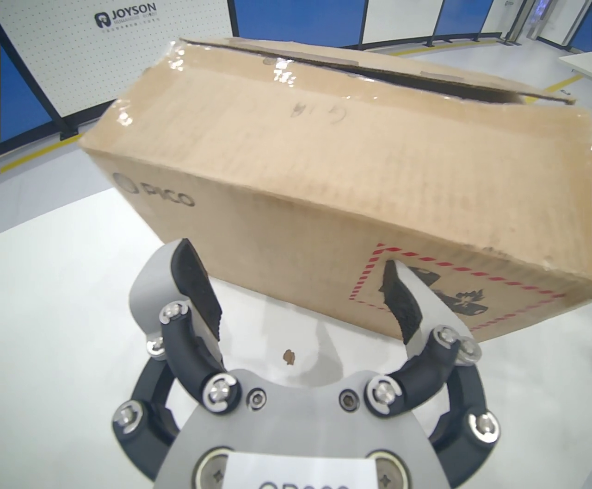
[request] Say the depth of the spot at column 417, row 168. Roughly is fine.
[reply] About 110 millimetres from the camera.
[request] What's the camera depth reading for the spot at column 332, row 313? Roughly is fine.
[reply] It's roughly 225 millimetres from the lens.
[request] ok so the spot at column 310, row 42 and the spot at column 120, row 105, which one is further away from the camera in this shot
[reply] Probably the spot at column 310, row 42.
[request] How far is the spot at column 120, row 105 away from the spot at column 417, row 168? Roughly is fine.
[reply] I get 186 millimetres.
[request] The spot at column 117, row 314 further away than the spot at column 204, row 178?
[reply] yes
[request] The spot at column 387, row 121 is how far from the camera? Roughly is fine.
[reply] About 122 millimetres.
